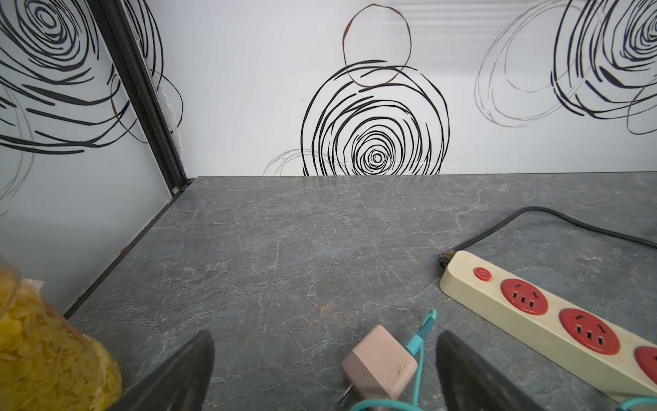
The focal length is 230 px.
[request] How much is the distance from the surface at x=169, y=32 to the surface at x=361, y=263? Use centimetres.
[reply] ~48.6 cm
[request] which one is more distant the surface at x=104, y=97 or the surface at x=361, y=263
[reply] The surface at x=104, y=97
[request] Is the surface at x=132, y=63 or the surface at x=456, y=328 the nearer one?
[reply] The surface at x=456, y=328
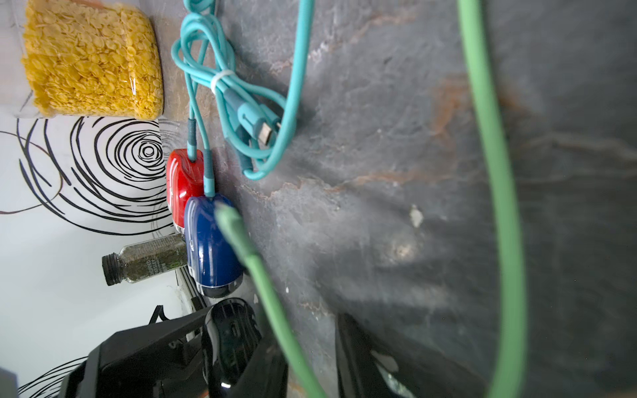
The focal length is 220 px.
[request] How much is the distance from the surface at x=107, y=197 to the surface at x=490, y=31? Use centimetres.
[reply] ~59.0 cm
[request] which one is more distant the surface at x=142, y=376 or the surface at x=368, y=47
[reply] The surface at x=142, y=376
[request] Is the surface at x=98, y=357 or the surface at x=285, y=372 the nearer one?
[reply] The surface at x=285, y=372
